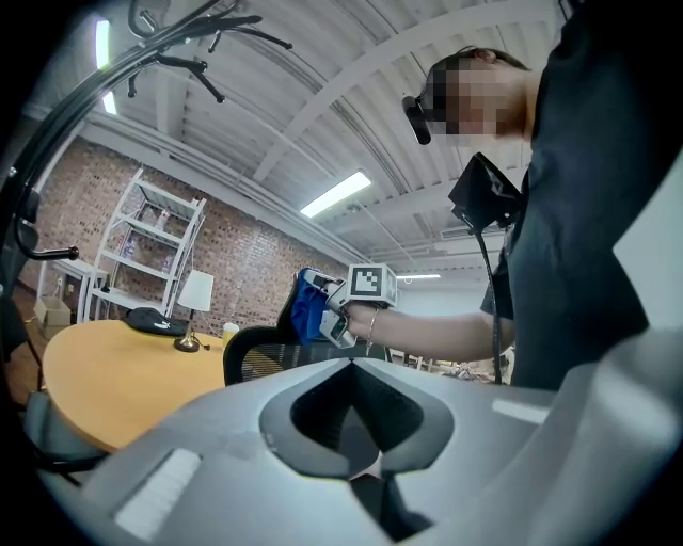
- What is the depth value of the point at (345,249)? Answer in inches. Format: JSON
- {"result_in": 135.6}
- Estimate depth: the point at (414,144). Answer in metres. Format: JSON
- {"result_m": 1.414}
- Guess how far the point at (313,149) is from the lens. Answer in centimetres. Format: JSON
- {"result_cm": 172.4}
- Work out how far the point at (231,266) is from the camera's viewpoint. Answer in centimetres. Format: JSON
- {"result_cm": 221.8}
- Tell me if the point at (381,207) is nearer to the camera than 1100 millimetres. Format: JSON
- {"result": false}
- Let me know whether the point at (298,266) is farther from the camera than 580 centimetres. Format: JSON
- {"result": false}
